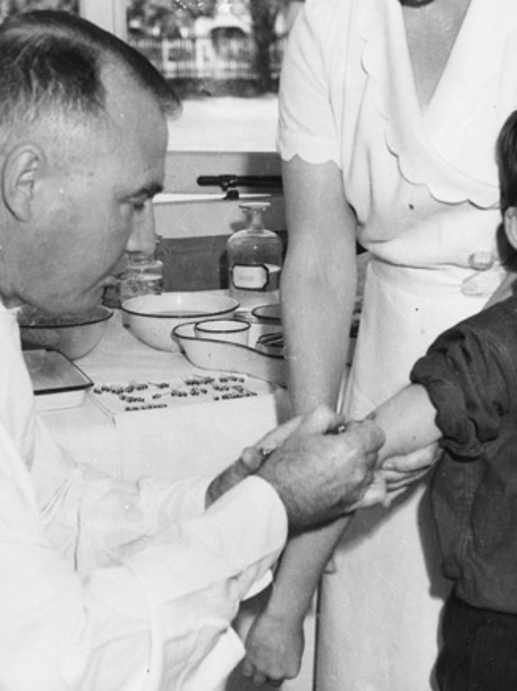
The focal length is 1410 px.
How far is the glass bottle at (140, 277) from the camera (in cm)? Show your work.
Edges: (162, 256), (122, 304)
Real size ≈ 16.0 cm
Size in the image = √((162 - 122)² + (304 - 256)²) = 62 px
Depth = focal length × real size / size in the image = 1410 × 16.0 / 62 = 363.9 cm
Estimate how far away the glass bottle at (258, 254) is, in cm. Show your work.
Edges: (251, 202), (251, 308)
Real size ≈ 27.9 cm
Size in the image = 308 - 202 = 106 px
Depth = focal length × real size / size in the image = 1410 × 27.9 / 106 = 371.1 cm
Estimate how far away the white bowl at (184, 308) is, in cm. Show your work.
Edges: (123, 320), (239, 305)
Real size ≈ 27.7 cm
Size in the image = √((239 - 123)² + (320 - 305)²) = 117 px
Depth = focal length × real size / size in the image = 1410 × 27.7 / 117 = 333.8 cm
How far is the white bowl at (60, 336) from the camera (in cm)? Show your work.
Edges: (18, 318), (113, 314)
Real size ≈ 20.4 cm
Size in the image = √((113 - 18)² + (318 - 314)²) = 95 px
Depth = focal length × real size / size in the image = 1410 × 20.4 / 95 = 302.8 cm
